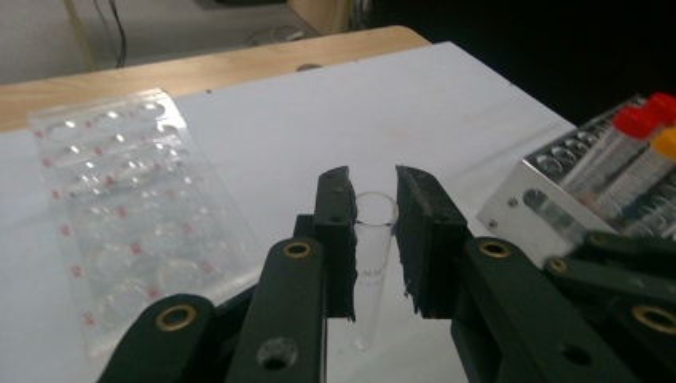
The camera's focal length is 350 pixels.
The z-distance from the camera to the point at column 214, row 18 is 189.2 cm.
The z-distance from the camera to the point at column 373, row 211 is 9.6 cm.
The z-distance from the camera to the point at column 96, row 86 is 36.5 cm.
